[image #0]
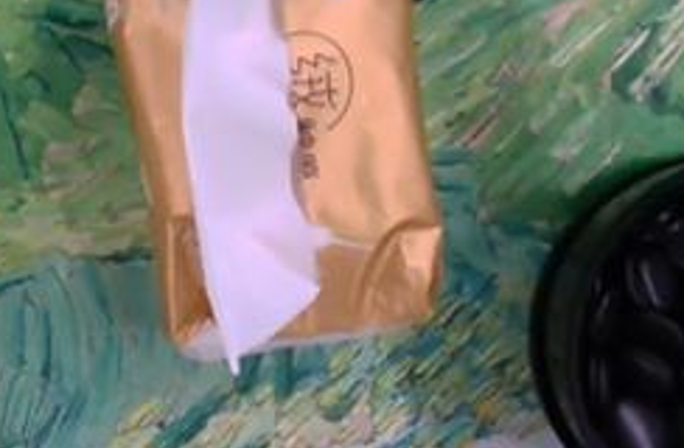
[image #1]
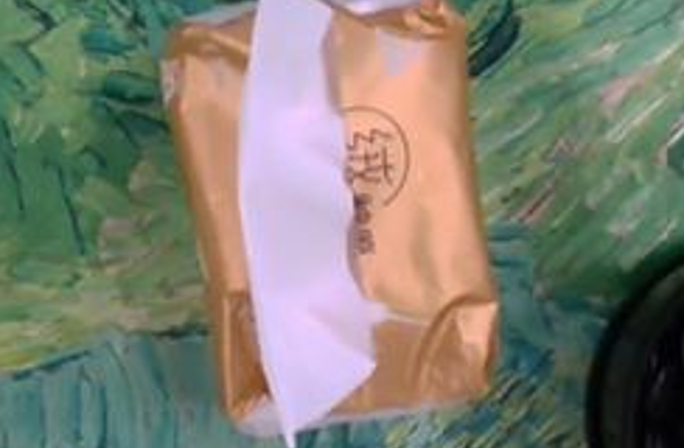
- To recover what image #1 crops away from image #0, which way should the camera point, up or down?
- down
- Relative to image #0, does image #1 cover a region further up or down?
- up
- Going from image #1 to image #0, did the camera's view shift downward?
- yes
